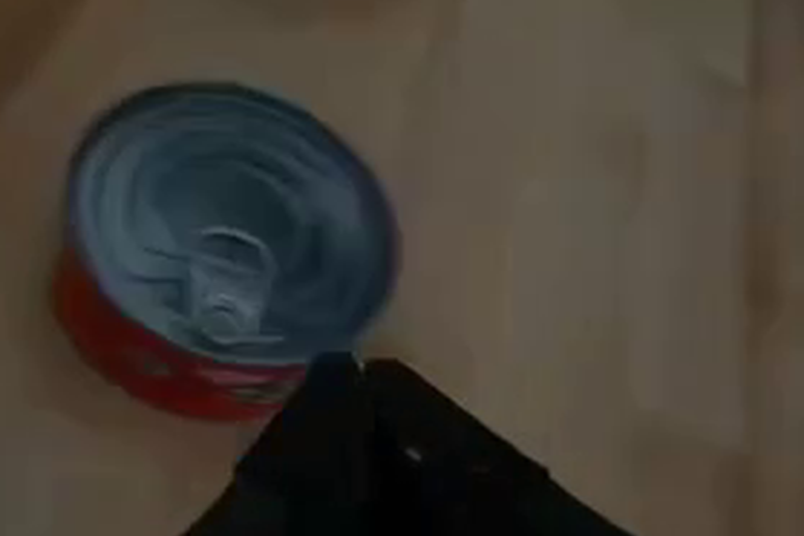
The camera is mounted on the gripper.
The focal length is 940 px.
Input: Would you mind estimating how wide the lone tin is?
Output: 8.2 cm.
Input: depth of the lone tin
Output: 22.8 cm.
